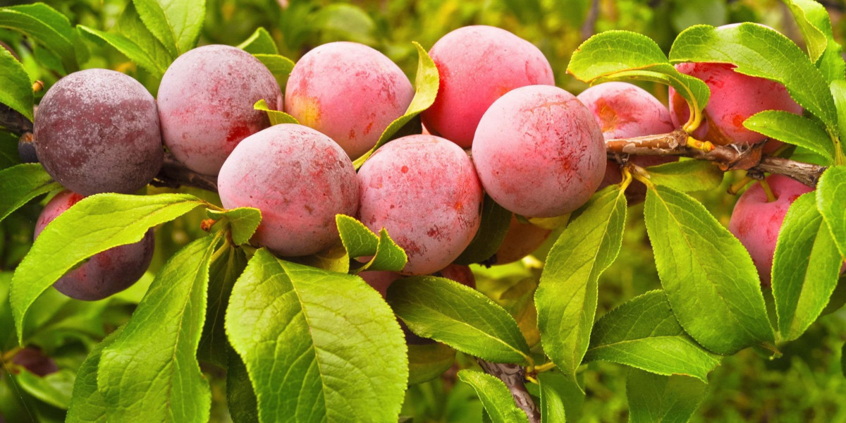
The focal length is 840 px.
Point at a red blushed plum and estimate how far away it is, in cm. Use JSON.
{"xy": [421, 199], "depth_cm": 27.7}
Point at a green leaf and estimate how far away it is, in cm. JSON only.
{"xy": [89, 237], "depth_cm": 25.2}
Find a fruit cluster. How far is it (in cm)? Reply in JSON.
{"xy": [347, 121], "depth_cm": 30.5}
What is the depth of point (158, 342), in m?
0.255
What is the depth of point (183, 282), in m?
0.263
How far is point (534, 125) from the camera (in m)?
0.279
